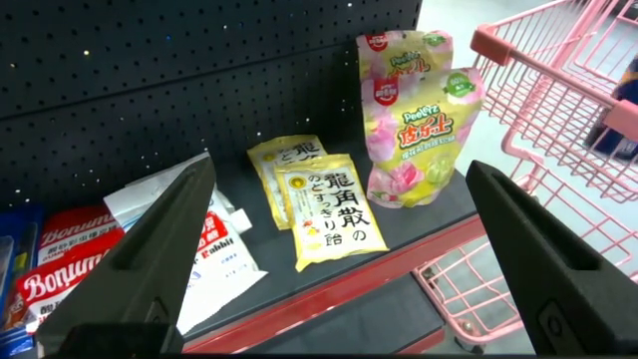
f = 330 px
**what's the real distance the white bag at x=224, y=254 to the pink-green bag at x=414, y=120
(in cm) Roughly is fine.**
31

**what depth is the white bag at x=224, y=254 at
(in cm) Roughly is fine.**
43

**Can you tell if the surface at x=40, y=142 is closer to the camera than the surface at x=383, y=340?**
yes

